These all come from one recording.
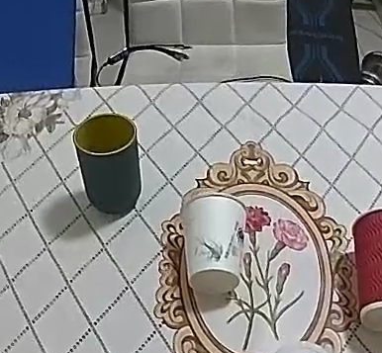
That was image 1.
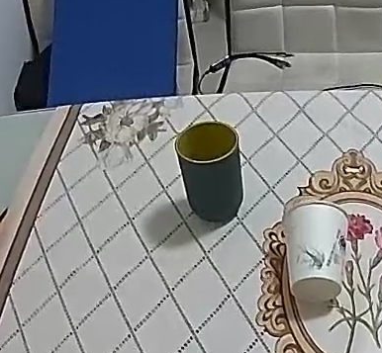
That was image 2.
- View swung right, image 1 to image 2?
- No.
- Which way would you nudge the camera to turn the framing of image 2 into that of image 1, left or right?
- Right.
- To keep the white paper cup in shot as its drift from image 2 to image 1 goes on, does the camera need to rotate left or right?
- Left.
